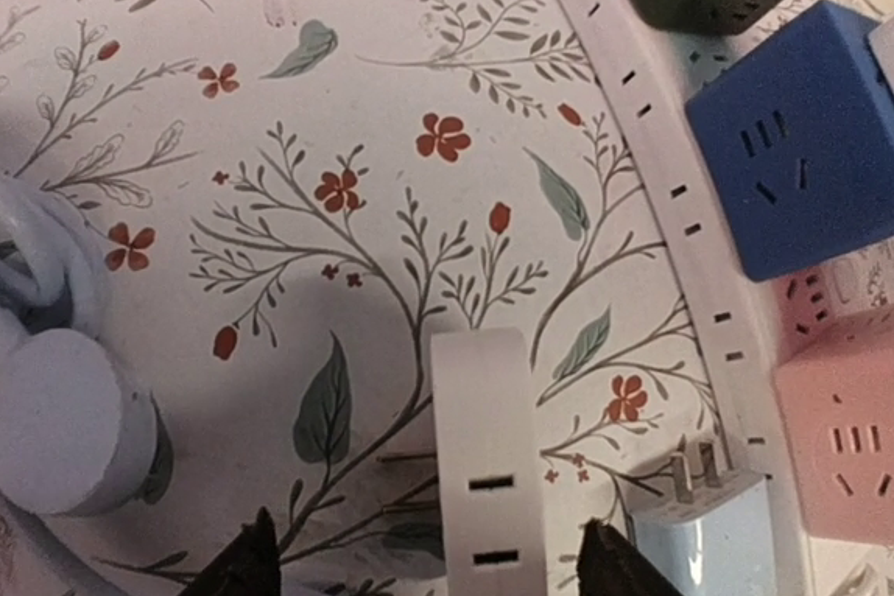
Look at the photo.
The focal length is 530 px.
**If the power strip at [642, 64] were dragged vertically to the bottom of the photo, would the bottom-left quarter contain it?**
No.

**Turn this photo 90° to the right: does the power strip end up above or below the white adapter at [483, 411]?**
Below.

**If a cloth is pulled across the picture starting from the left edge, which gets covered first: the white adapter or the white plug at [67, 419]?**
The white plug.

**Suppose the white plug is slid to the right in the camera's view while the gripper stays still. Relative to the gripper, is the white plug moving away from it or toward it?**
Toward it.

